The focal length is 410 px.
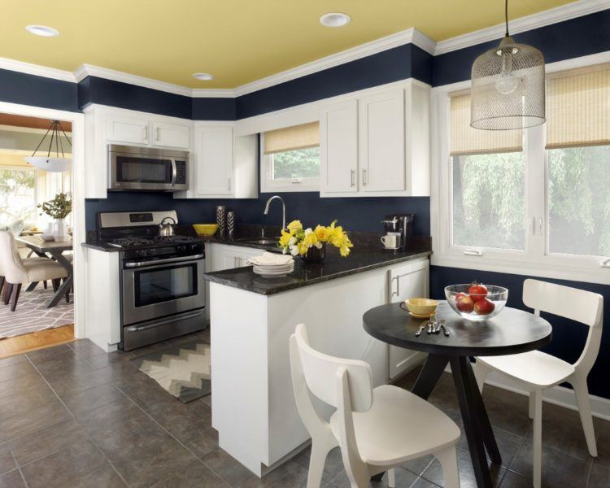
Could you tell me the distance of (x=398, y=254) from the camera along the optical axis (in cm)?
300

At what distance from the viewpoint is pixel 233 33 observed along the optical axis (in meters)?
3.01

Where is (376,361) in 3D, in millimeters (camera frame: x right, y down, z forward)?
(469, 767, 2701)

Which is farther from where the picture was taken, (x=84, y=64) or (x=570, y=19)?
(x=84, y=64)

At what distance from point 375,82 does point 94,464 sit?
3037mm

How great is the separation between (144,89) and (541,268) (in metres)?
3.80

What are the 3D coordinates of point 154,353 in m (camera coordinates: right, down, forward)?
(-1.30, 0.94, 3.55)

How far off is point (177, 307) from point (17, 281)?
8.31 ft

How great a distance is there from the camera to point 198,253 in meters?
4.10

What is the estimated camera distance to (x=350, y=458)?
1.25 meters

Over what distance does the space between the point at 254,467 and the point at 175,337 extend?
2182 mm

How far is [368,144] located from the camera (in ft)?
10.5

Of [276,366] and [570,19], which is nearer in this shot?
[276,366]

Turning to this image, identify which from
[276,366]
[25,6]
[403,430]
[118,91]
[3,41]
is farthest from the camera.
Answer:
[118,91]

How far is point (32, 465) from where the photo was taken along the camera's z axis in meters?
2.07

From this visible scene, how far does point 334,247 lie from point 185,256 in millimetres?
1440

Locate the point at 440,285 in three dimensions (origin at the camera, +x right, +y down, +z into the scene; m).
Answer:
(1.06, 0.33, 3.25)

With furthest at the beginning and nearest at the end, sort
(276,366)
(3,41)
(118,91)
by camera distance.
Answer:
(118,91) > (3,41) > (276,366)

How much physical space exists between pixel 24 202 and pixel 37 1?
8040mm

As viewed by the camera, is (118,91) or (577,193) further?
(118,91)

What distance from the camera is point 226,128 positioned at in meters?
4.48

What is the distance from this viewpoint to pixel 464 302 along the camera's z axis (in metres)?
1.85

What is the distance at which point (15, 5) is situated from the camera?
2555 millimetres
